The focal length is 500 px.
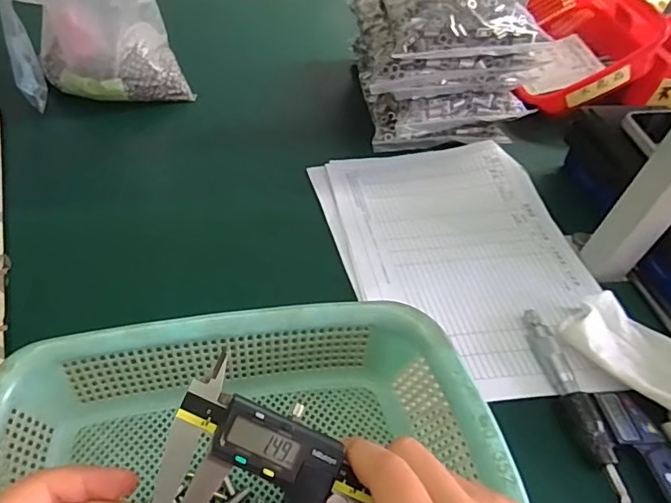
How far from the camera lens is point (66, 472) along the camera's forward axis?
0.720 feet

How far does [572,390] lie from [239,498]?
26.0 centimetres

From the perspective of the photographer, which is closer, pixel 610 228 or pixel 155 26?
pixel 610 228

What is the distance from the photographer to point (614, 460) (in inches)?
14.91

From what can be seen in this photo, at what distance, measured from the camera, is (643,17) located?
0.643 m

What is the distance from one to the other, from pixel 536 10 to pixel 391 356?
0.599 m

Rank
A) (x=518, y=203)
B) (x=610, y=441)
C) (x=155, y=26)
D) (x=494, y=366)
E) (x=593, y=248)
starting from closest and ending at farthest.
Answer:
(x=610, y=441)
(x=494, y=366)
(x=593, y=248)
(x=518, y=203)
(x=155, y=26)

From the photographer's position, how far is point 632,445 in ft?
1.285

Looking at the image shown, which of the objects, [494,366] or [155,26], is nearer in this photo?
[494,366]

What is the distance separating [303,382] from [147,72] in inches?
17.69

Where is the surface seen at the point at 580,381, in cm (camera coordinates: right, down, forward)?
(18.5, 10.2, 42.7)

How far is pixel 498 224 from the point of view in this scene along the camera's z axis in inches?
21.34

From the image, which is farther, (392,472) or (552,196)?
(552,196)

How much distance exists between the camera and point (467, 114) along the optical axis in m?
0.590

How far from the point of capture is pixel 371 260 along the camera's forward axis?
492mm

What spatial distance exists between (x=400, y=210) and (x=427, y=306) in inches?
4.82

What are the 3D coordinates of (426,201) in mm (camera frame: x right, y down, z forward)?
(91, -52, 559)

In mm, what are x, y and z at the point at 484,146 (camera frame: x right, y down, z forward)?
(158, -115, 595)

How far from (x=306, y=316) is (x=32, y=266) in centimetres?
30.2

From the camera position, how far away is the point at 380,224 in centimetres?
52.7

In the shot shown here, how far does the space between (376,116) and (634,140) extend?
0.825 ft

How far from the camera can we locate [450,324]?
456 millimetres

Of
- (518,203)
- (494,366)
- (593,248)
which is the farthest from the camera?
(518,203)
